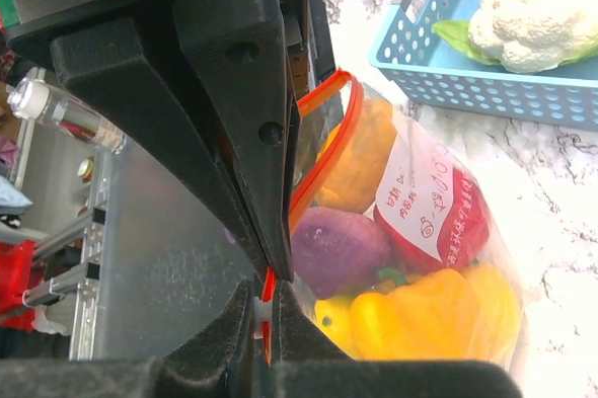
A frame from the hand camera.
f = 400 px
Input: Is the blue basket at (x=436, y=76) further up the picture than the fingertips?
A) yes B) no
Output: A) yes
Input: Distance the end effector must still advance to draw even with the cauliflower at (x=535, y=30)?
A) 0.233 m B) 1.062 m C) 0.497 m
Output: A) 0.233 m
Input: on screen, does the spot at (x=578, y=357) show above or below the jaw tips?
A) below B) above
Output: A) below
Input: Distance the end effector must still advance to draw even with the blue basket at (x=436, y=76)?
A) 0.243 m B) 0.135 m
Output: A) 0.243 m
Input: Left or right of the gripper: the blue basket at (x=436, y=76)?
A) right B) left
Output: A) right
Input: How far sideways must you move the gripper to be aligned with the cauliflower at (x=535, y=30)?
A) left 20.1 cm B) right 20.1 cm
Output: B) right 20.1 cm
